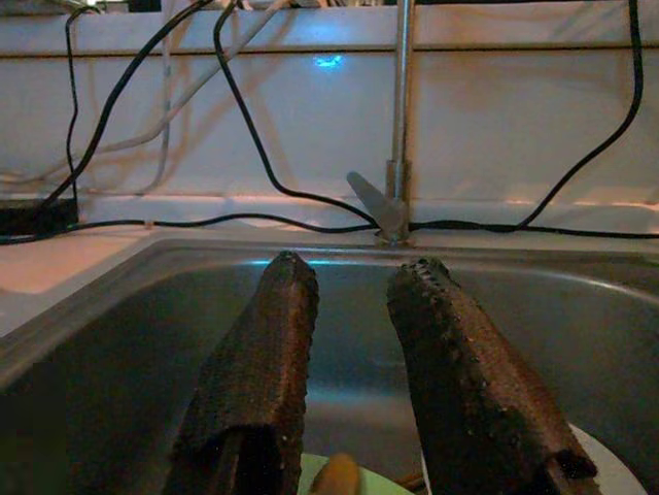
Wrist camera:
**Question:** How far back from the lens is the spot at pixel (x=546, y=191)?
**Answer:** 46.5 centimeters

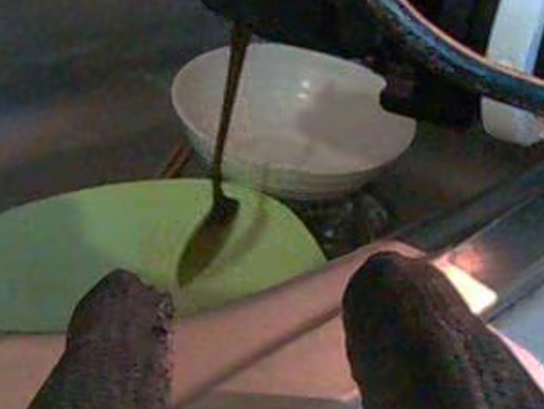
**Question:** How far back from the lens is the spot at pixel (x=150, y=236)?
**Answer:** 41.7 centimeters

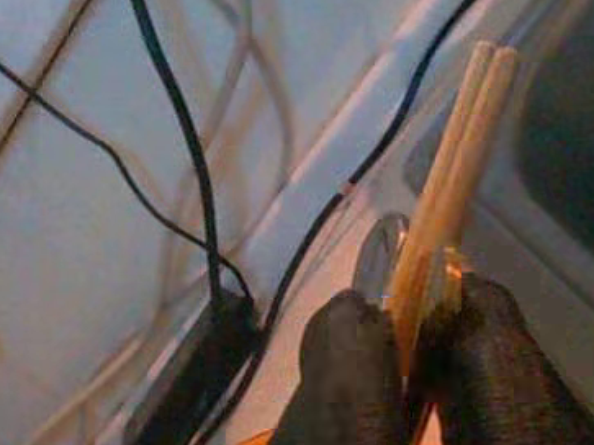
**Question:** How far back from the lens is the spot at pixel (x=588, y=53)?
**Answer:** 32.7 centimeters

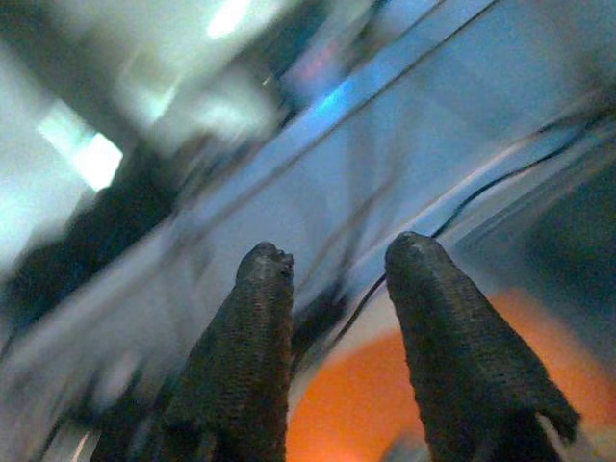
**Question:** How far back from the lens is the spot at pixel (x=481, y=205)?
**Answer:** 50.2 centimeters

